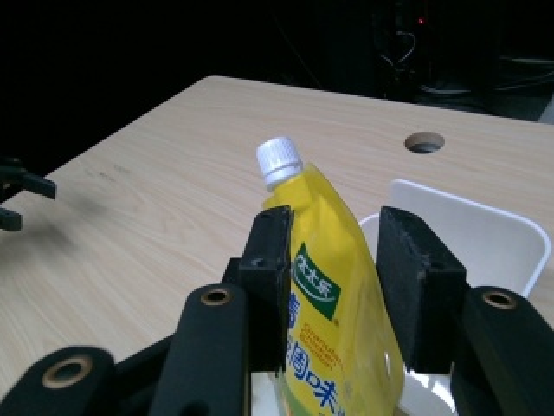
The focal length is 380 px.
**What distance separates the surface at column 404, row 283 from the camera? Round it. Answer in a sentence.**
It's about 8 centimetres away.

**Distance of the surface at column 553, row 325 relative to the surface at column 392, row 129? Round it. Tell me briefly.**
31 centimetres or so.

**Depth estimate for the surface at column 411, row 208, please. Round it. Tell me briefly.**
Estimated at 30 centimetres.

